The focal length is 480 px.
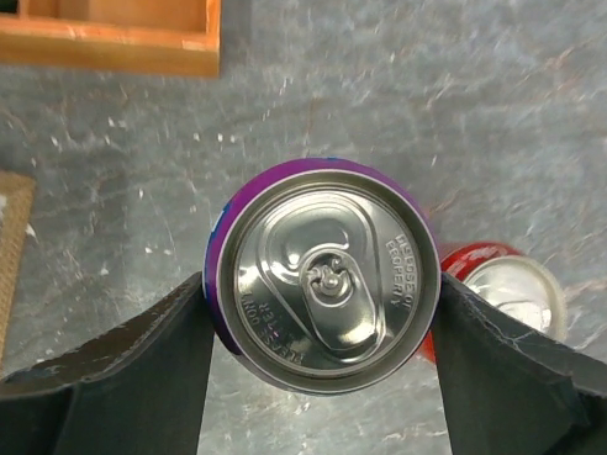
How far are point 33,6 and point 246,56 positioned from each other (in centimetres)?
10.9

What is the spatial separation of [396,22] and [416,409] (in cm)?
25.0

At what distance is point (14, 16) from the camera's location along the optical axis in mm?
226

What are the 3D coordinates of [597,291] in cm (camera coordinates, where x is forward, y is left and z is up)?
(32.9, -21.0, -4.6)

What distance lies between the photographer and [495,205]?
31.6 centimetres

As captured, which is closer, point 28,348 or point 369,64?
point 28,348

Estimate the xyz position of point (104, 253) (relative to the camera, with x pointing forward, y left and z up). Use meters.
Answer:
(0.275, 0.111, -0.015)

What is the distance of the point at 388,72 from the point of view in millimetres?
306

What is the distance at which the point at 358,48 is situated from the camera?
0.303m

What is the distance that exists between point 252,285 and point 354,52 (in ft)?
0.744

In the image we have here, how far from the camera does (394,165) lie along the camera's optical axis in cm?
30.5

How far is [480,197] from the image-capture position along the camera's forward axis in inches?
12.39

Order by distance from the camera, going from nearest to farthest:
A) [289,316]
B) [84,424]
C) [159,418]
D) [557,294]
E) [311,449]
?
[84,424]
[159,418]
[289,316]
[557,294]
[311,449]

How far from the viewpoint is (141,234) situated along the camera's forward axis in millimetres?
278

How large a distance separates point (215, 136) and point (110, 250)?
88 mm

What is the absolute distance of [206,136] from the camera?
28.6cm

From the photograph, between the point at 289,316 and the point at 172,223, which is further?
the point at 172,223

